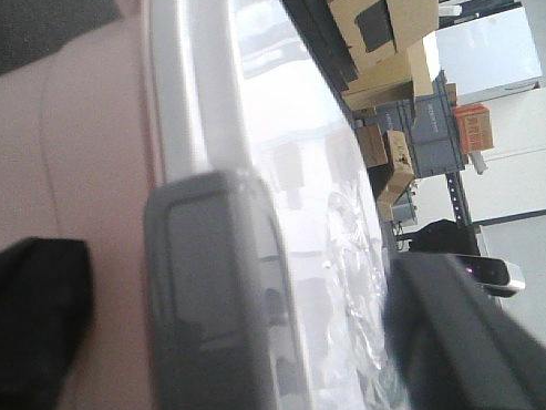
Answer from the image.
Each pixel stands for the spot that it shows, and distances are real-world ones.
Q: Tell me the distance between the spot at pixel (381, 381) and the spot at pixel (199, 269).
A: 12.7cm.
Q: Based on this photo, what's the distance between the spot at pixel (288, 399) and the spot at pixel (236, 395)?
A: 4.0cm.
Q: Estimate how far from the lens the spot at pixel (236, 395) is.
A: 7.9cm.
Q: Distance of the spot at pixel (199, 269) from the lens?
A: 8.3cm.
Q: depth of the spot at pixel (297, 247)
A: 14.8cm.
